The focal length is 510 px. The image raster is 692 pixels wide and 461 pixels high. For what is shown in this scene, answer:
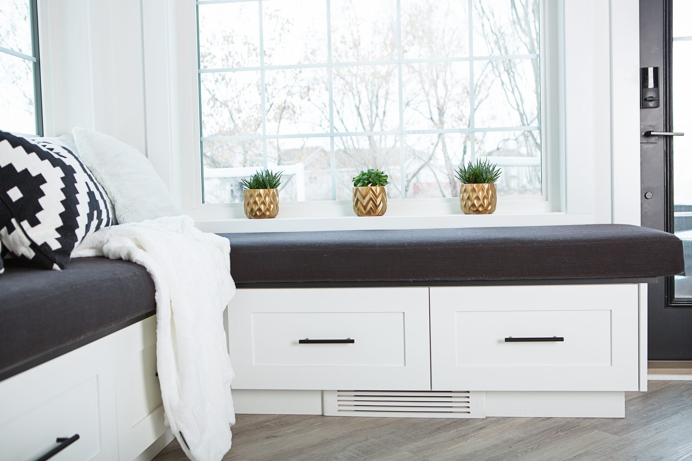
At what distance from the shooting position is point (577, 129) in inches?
84.9

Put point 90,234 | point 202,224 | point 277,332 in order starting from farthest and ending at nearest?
point 202,224, point 277,332, point 90,234

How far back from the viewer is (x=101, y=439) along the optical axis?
3.70ft

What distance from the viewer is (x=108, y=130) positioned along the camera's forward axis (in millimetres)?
2266

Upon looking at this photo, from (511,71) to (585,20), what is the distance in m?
0.35

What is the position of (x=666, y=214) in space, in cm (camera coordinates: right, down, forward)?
(137, -7, 217)

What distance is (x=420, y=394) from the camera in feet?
5.58

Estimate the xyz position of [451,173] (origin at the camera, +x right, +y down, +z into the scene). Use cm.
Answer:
(49, -26, 235)

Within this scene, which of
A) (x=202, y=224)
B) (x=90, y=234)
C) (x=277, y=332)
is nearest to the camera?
(x=90, y=234)

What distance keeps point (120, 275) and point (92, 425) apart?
334 millimetres

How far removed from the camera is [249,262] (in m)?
1.68

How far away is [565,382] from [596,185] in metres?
0.96

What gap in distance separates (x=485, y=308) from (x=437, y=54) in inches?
50.0

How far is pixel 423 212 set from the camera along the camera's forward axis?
2322mm

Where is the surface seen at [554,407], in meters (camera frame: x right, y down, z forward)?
(0.69, 0.59, 1.68)

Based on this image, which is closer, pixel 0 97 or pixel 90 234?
pixel 90 234

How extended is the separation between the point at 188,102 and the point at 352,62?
0.79 meters

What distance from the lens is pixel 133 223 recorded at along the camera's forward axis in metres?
1.58

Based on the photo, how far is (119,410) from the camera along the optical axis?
1.20 metres

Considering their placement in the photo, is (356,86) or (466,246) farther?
(356,86)

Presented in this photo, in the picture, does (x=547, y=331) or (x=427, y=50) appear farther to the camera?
(x=427, y=50)

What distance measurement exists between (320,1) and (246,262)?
4.54 feet

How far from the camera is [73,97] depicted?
2143 millimetres
